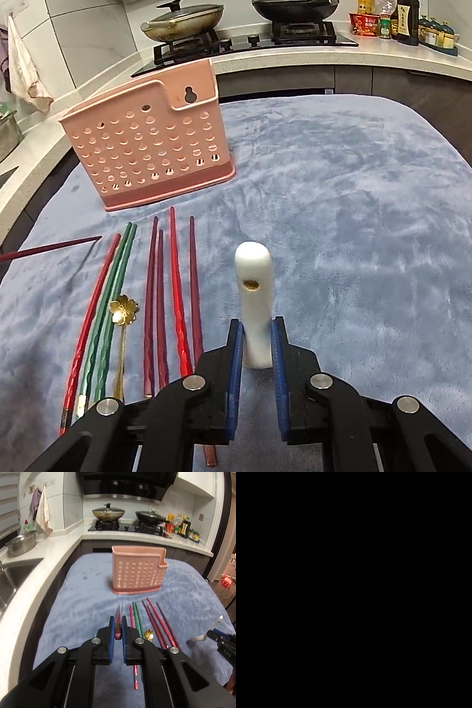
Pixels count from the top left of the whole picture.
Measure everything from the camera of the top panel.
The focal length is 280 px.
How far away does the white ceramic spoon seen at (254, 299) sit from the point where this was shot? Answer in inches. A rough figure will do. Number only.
4
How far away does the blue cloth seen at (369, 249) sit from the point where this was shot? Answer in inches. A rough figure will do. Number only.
9
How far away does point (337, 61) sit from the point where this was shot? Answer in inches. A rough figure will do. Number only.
26
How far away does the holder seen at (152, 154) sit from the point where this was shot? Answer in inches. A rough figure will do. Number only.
12
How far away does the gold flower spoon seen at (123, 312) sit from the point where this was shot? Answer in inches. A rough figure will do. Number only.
9
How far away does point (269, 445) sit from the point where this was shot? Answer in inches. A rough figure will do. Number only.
6
